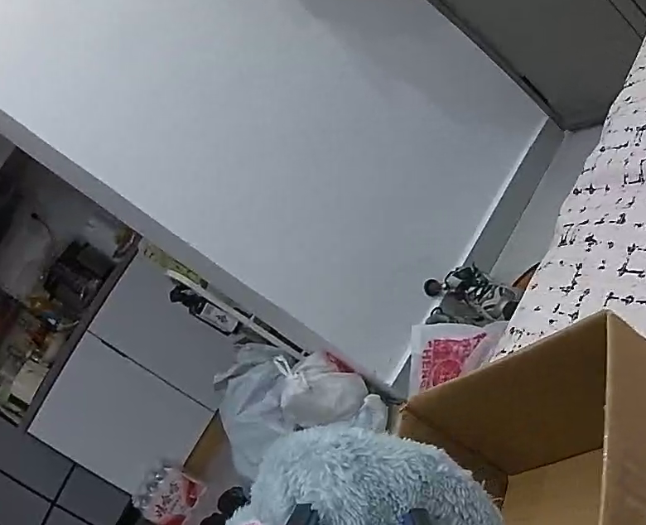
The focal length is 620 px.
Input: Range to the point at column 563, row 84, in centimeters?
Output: Maybe 153.8 cm.
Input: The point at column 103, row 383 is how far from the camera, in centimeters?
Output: Around 234.9 cm.
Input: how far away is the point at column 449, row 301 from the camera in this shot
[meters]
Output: Maybe 1.407 m.
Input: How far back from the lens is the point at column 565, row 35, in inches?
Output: Estimated at 54.6 in.
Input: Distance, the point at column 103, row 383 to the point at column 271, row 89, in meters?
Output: That's roughly 1.499 m.
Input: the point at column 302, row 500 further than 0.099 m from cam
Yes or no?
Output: yes
